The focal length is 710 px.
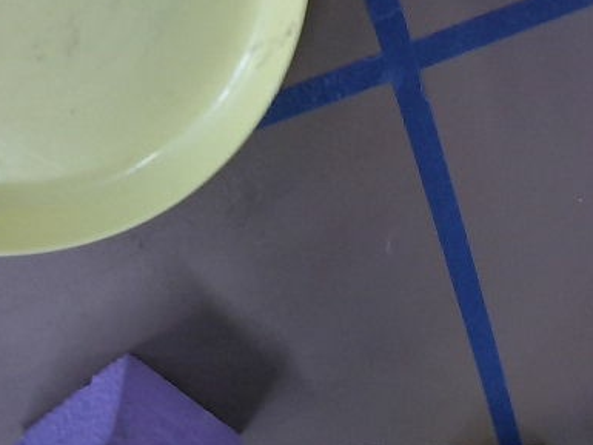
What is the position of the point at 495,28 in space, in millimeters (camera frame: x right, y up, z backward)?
(64, 62, -224)

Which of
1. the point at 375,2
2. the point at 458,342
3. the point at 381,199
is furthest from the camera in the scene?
the point at 458,342

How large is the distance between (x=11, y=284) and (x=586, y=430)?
0.807 feet

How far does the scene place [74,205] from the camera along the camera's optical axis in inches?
9.02

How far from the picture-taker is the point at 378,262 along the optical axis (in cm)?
26.1

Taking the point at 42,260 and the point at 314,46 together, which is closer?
the point at 314,46

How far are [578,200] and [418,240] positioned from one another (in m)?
0.061

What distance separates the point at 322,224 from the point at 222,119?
5.6 cm

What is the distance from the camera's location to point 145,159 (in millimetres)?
227

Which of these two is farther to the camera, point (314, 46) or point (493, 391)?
point (493, 391)

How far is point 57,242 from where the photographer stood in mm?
224

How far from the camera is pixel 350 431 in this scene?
0.298m

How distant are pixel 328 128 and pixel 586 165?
0.095 m

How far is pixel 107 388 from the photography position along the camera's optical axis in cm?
26.0

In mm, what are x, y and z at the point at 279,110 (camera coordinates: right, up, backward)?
(-5, 36, -231)

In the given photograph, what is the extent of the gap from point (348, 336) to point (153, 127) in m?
0.110

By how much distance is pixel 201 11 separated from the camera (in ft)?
0.693

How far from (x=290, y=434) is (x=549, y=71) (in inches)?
6.91

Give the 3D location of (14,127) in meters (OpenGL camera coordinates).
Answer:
(-0.085, 0.029, -0.224)

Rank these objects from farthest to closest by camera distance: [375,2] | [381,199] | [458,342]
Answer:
1. [458,342]
2. [381,199]
3. [375,2]

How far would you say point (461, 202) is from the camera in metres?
0.252

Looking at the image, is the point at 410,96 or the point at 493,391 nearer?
the point at 410,96

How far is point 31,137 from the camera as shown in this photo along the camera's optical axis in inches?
8.88
